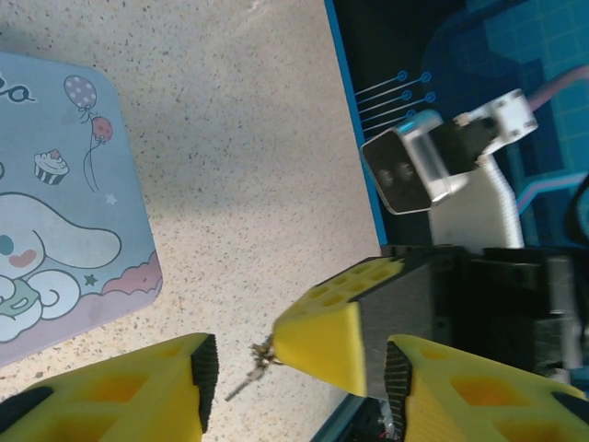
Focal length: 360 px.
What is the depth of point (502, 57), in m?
0.571
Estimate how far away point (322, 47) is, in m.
0.610
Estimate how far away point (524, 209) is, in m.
0.581
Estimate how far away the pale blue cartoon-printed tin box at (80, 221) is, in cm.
17.7
